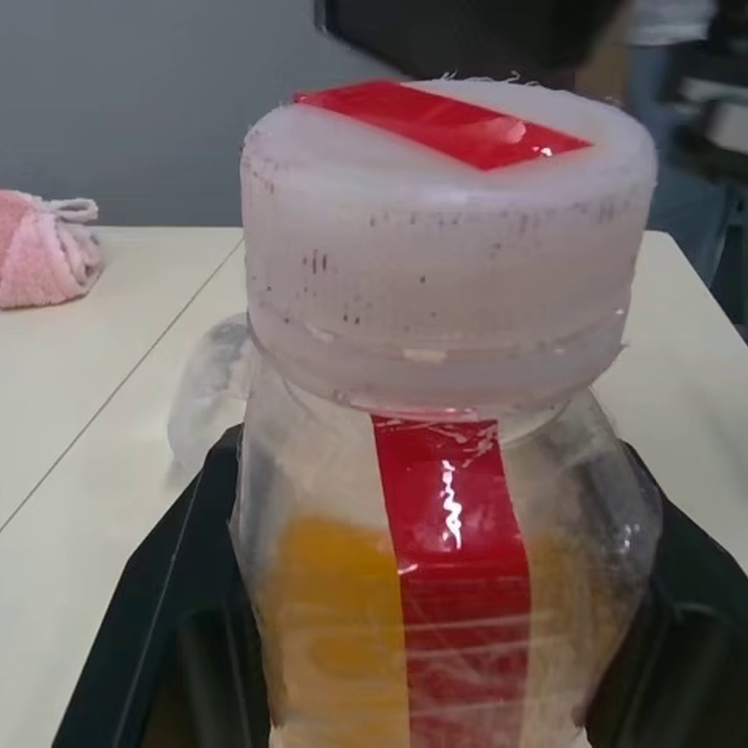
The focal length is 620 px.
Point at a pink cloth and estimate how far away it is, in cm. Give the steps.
Position in the image: (10, 248)
Endpoints: (9, 308), (20, 192)
Size in the image = sqrt((20 - 9)^2 + (308 - 192)^2) = 117 px
True size ≈ 9.5 cm
Depth = focal length * true size / size in the image = 620 * 9.5 / 117 = 50.3 cm
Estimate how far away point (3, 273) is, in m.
0.478
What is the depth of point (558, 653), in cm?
6.1
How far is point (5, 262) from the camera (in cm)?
48.0
